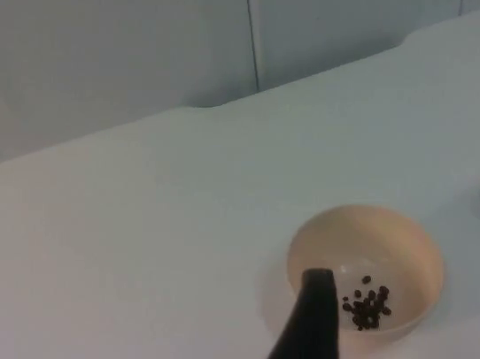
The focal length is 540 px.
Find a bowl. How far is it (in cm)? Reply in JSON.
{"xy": [359, 241], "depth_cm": 55.9}
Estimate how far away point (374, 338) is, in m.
0.451
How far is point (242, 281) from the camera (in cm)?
56.8
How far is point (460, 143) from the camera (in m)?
0.718
